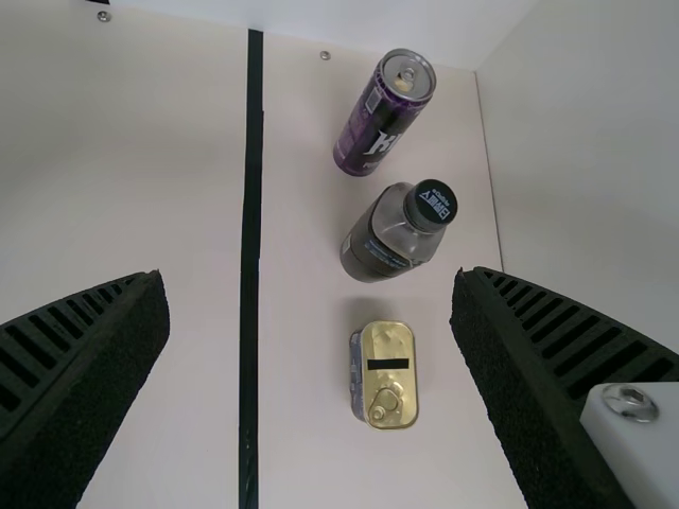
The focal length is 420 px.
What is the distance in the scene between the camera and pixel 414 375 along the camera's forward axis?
16.00 inches

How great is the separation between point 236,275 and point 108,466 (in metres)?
0.20

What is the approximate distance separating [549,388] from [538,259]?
0.45 m

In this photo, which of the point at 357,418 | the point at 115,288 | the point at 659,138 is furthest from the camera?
the point at 357,418

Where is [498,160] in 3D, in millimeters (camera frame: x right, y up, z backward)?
(208, 123, -547)

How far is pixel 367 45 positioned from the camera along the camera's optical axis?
54.7 centimetres

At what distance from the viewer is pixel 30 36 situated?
17.11 inches

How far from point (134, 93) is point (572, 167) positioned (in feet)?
1.56

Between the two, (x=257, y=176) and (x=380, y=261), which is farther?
(x=257, y=176)

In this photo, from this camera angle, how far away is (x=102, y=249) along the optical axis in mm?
399

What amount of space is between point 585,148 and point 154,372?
474 millimetres

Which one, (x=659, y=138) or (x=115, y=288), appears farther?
(x=659, y=138)

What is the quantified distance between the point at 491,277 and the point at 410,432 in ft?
1.24

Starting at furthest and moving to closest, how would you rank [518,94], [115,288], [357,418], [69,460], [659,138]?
[518,94]
[357,418]
[659,138]
[115,288]
[69,460]

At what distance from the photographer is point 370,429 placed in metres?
0.42

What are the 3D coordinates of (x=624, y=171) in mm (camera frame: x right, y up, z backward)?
(260, 76, -377)

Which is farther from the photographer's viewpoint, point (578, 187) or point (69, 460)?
point (578, 187)

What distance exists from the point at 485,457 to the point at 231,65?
0.53 m

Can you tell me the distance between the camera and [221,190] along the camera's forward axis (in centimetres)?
44.9

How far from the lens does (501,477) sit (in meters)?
0.45

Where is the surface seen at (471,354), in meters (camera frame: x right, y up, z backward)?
(0.032, -0.025, -0.102)

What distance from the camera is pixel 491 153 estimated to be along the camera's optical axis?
1.837 feet

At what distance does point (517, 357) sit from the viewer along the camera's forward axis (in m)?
0.08
